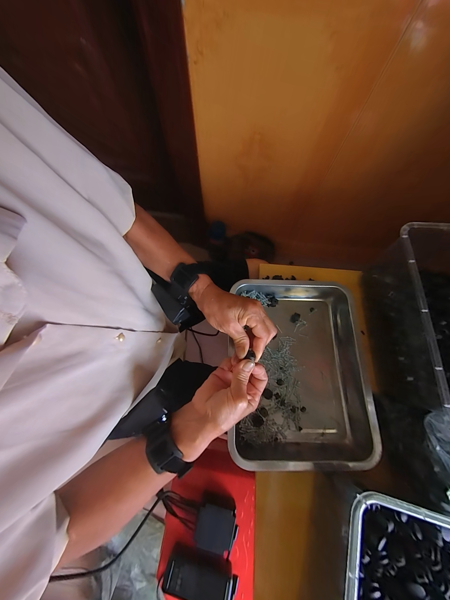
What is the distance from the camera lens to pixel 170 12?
1.181 feet

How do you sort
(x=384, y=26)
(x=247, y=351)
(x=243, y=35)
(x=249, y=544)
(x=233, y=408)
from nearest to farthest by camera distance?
(x=233, y=408), (x=247, y=351), (x=243, y=35), (x=249, y=544), (x=384, y=26)

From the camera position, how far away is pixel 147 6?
0.368 meters

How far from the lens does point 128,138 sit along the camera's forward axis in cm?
78.2

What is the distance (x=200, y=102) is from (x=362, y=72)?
0.339m

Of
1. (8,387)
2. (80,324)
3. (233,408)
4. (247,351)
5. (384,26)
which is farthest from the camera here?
(384,26)

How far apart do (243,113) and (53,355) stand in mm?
617

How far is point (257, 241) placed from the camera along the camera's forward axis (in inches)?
36.70

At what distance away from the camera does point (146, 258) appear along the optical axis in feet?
1.036

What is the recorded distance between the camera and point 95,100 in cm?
67.4

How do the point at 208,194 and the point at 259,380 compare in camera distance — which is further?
the point at 208,194

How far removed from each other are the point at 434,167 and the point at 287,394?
744 mm

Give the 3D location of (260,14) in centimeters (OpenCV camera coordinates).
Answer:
(5.9, -47.0, 33.8)

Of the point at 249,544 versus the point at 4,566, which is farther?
the point at 249,544

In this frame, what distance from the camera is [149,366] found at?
32.3 centimetres

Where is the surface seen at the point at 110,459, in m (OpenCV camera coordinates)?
(-0.149, 0.208, 0.267)

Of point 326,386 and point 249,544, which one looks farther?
point 249,544

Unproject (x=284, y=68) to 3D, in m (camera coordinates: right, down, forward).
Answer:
(0.114, -0.442, 0.392)

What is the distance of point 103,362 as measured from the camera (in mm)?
242

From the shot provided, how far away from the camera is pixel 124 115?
0.706 meters

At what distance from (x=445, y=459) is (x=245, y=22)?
743 mm

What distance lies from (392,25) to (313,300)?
0.887 metres

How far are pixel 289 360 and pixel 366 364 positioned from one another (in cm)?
15.5
